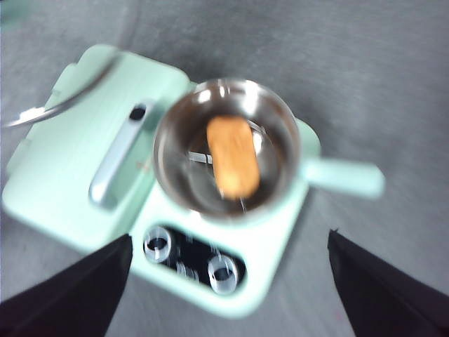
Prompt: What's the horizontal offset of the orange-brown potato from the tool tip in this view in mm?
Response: Left 1 millimetre

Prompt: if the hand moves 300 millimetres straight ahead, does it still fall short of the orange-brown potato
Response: No

